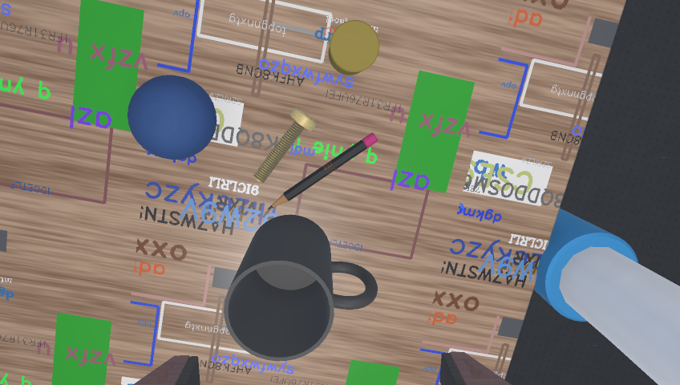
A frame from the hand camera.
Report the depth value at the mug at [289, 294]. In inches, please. Roughly 16.3 in from the viewpoint.
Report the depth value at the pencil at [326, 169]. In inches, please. Roughly 15.5 in from the viewpoint.
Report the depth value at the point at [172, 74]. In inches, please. Roughly 14.9 in from the viewpoint.
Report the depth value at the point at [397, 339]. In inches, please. Roughly 17.5 in from the viewpoint.
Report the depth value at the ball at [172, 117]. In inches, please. Roughly 12.7 in from the viewpoint.
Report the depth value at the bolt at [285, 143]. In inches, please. Roughly 15.0 in from the viewpoint.
